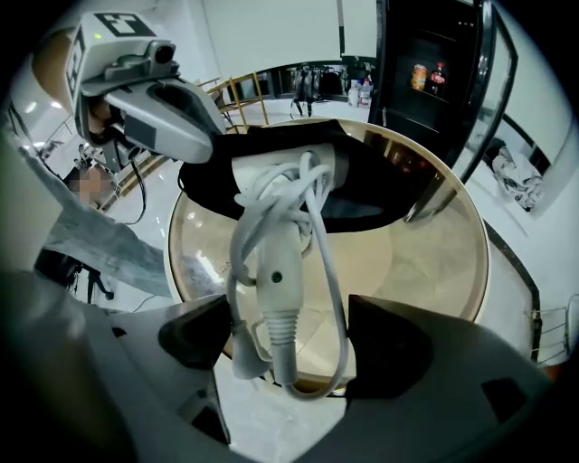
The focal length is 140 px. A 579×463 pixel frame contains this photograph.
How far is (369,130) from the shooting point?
340mm

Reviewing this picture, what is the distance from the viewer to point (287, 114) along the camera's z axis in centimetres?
108.6

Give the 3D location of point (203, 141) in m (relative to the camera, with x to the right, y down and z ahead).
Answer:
(-0.055, -0.057, 0.074)

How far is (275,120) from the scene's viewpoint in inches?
47.53

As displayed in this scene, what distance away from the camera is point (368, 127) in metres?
0.334

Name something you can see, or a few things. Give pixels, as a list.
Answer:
- cloth bag (363,185)
- hair dryer (276,263)
- cord (333,272)

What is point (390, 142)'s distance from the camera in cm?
31.8

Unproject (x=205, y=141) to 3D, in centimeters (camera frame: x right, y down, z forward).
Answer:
(-5.5, -5.9, 7.6)

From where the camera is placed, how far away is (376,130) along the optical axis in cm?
32.5

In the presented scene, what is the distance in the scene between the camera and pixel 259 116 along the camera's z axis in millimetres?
1266

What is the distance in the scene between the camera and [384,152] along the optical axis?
35.5 centimetres
